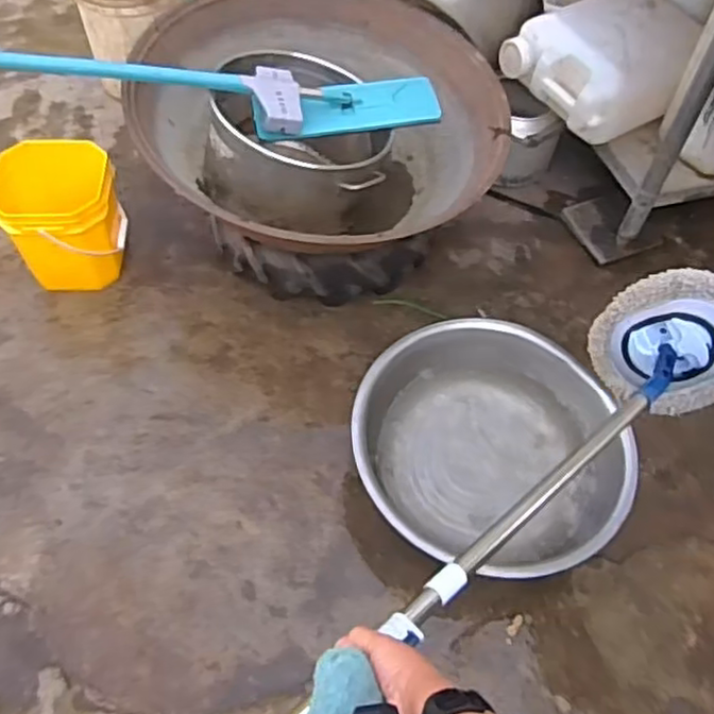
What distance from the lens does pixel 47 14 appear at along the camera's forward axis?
2.310m

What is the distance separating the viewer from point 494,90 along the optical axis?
164.9cm

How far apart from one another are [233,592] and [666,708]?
0.783 meters

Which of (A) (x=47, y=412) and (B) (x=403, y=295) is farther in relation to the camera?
(B) (x=403, y=295)

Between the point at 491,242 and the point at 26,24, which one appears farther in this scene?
the point at 26,24

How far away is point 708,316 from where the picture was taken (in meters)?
0.959

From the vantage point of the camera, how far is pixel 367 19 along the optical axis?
1806 mm

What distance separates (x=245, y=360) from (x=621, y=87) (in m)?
1.077

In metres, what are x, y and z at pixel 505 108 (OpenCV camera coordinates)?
(0.332, -0.557, 1.615)

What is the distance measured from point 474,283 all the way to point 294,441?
0.627m

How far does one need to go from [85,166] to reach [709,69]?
1305mm

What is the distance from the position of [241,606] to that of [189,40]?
1.249 meters

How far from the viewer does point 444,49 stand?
69.02 inches

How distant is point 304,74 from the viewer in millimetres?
1635

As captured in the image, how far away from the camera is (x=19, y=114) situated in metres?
2.025

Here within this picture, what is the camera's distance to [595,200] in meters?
1.974

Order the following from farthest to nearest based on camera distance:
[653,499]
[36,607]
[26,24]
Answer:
1. [26,24]
2. [653,499]
3. [36,607]

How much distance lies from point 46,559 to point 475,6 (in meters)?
1.571

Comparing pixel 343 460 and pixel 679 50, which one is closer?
pixel 343 460

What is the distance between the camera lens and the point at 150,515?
141.0 centimetres

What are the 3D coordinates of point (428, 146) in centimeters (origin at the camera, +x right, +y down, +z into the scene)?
(17.9, -52.7, 179.8)

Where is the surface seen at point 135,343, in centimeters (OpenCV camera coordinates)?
(-50.1, -3.0, 162.8)

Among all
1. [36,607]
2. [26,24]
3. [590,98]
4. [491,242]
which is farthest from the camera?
[26,24]
